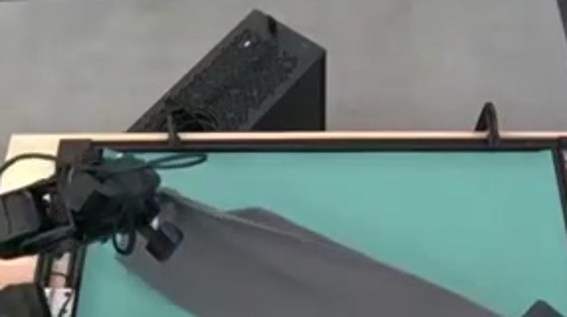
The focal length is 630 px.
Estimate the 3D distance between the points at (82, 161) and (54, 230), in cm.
17.9
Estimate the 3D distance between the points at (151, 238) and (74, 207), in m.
0.14
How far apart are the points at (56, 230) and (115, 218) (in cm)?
10.3
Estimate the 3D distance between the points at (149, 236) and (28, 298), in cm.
21.1
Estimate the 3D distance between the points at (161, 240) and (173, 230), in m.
0.02
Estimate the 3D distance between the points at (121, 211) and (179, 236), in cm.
8.5
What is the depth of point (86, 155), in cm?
88.5
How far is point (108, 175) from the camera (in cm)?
75.8
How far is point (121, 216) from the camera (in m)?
0.85
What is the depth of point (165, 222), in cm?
87.2
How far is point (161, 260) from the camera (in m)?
0.89
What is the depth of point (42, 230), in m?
0.74
